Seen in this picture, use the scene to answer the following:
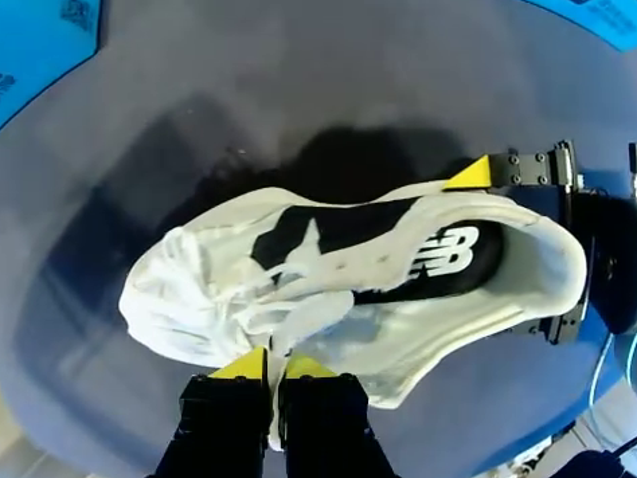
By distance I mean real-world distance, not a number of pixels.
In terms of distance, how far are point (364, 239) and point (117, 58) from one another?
0.260 metres

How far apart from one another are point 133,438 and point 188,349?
281 mm

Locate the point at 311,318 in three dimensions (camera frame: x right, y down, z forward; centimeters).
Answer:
(-0.2, 3.1, 10.9)

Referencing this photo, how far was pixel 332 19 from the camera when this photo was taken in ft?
0.572

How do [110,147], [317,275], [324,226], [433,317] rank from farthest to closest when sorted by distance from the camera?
1. [110,147]
2. [433,317]
3. [324,226]
4. [317,275]

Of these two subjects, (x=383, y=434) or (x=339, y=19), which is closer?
(x=339, y=19)

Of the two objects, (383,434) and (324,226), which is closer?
(324,226)

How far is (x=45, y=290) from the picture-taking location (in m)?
0.208

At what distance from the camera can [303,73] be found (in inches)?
7.22

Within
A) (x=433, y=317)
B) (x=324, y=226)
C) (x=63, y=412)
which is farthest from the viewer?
(x=63, y=412)

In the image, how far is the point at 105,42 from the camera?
163mm

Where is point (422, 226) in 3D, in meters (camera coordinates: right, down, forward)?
(0.044, -0.005, 0.113)

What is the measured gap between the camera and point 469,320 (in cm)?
14.3

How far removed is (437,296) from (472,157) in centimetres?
11.3

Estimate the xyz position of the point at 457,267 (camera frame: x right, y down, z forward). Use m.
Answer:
(0.093, 0.019, 0.173)

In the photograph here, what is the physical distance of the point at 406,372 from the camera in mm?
124

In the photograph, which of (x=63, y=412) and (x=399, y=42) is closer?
(x=399, y=42)

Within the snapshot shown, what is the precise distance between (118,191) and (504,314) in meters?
0.292

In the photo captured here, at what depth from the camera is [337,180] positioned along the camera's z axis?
0.200 metres

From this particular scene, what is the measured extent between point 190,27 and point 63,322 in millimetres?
336

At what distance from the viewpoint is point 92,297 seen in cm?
21.0

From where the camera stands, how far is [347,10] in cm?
17.3

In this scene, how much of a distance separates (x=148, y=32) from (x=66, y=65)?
9.8 cm
